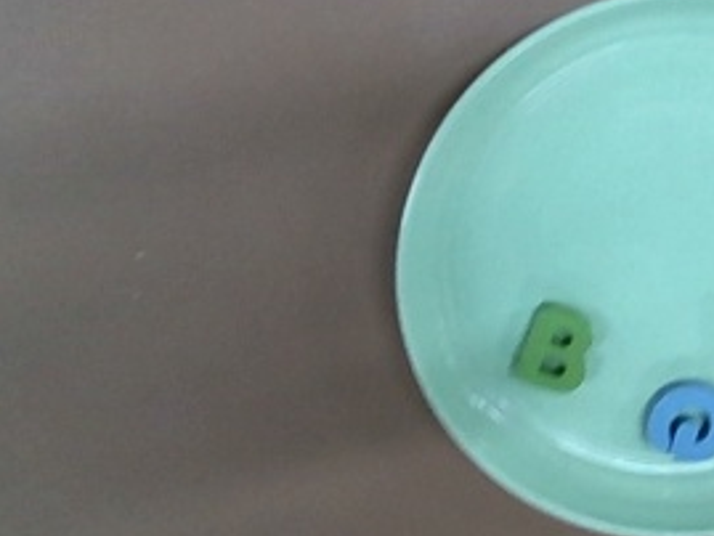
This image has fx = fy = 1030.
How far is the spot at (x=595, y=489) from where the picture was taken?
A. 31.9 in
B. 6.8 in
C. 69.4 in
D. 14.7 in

D. 14.7 in

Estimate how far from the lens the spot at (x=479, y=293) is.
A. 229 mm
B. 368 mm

B. 368 mm

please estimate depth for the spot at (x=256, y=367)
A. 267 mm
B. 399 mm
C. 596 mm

B. 399 mm

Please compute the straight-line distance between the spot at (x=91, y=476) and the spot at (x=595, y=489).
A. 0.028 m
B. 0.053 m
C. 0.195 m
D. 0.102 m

C. 0.195 m

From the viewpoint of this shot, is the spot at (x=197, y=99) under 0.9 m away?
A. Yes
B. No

A. Yes

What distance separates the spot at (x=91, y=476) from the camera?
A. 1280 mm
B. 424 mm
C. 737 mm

B. 424 mm

